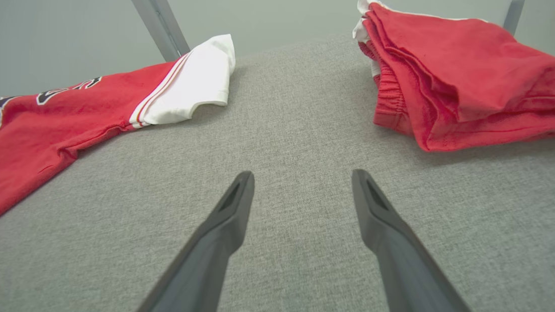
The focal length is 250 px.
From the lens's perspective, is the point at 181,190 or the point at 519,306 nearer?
the point at 519,306

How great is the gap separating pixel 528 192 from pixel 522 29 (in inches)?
37.61

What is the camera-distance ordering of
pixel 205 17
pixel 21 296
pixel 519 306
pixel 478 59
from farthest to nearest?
pixel 205 17 > pixel 478 59 > pixel 21 296 > pixel 519 306

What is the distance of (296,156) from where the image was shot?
18.9 centimetres

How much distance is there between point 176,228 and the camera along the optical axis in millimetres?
168

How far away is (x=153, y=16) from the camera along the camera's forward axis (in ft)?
2.009

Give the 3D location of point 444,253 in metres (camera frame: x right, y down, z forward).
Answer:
(0.088, 0.052, 0.124)

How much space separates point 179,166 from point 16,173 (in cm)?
16.5

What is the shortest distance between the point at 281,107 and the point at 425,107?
0.418ft

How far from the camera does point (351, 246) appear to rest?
13.6cm

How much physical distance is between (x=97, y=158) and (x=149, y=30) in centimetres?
52.3

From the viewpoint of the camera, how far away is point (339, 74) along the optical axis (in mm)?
264

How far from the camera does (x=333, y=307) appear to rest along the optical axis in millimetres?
120

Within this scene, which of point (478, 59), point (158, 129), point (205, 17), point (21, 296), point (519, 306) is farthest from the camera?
point (205, 17)

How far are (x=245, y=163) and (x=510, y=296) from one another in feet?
0.569

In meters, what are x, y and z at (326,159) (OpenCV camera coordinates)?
(0.036, 0.003, 0.181)

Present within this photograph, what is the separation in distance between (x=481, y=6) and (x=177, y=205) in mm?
952

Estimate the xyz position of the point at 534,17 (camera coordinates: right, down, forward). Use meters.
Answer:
(0.799, -0.432, 0.685)

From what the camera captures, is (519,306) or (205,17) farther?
(205,17)

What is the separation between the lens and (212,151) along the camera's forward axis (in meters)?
0.213

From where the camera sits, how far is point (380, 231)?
7.8cm

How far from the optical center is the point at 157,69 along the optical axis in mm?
301

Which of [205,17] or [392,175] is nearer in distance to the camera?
[392,175]
